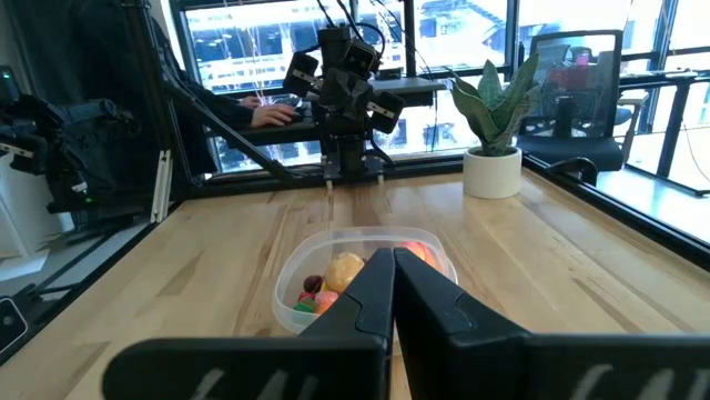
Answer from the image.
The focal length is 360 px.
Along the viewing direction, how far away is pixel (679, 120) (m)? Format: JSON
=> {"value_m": 2.591}
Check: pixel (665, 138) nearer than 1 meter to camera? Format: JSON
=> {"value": false}
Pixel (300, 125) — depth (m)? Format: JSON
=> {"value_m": 1.217}
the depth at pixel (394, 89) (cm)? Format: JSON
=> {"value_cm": 119.6}
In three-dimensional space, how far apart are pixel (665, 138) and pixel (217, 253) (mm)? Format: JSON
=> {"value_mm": 3448}
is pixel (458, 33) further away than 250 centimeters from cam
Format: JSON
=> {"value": true}
